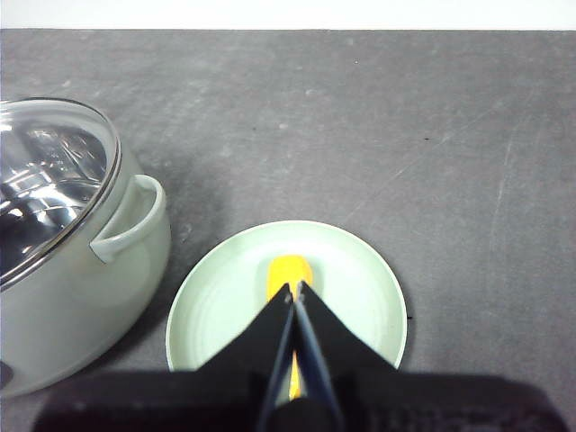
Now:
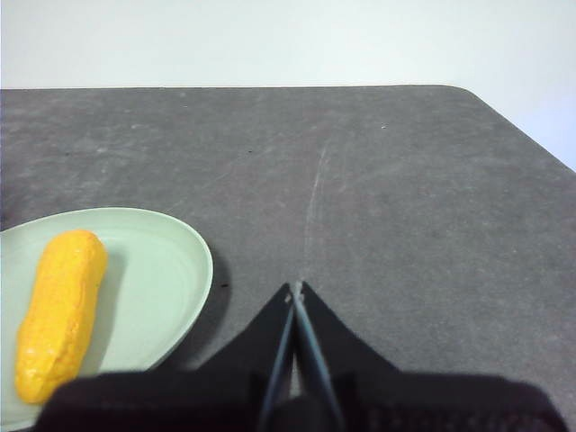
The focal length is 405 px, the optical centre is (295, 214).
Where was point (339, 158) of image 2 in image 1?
[528, 158]
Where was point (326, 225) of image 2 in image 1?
[510, 258]
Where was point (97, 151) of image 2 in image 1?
[280, 127]
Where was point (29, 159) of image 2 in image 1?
[224, 134]
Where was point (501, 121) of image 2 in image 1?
out of view
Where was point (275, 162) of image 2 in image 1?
[454, 157]
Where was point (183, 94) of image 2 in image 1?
[351, 40]
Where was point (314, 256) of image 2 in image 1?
[496, 297]
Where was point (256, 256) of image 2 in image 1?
[438, 288]
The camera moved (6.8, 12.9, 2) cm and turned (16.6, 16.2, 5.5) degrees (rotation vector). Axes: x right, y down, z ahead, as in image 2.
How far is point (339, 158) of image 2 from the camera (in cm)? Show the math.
In image 1: (528, 158)
Lens distortion: small
With the camera's turn undone = (528, 158) rotated by (-16.6, -16.2, -5.5) degrees = (393, 262)
Parallax in y = 262 - 158 = 104 px
Pixels from centre = 262 - 214 = 48 px
Depth = (focal length * move down - pixels from centre * move ahead) / parallax = (405 * 12.9 - 48 * 2) / 104 = (5224.5 - 96) / 104 = 5128.5 / 104 = 49.3 cm
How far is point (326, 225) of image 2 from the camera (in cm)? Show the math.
In image 1: (510, 258)
Lens distortion: small
With the camera's turn undone = (510, 258) rotated by (-16.6, -16.2, -5.5) degrees = (396, 358)
Parallax in y = 358 - 225 = 133 px
Pixels from centre = 358 - 214 = 144 px
Depth = (focal length * move down - pixels from centre * move ahead) / parallax = (405 * 12.9 - 144 * 2) / 133 = (5224.5 - 288) / 133 = 4936.5 / 133 = 37.1 cm
